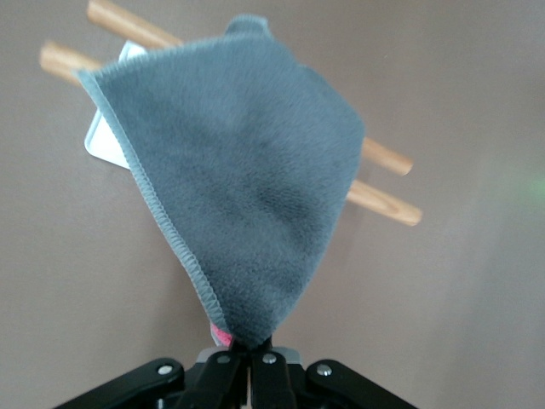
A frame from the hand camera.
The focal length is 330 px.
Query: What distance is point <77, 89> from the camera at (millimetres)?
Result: 272 mm
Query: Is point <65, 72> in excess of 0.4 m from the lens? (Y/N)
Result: N
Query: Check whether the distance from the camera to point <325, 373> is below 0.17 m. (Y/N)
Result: Y
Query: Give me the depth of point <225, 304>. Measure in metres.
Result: 0.127 m
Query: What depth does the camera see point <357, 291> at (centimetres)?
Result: 36.6 cm
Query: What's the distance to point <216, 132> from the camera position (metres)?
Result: 0.159 m
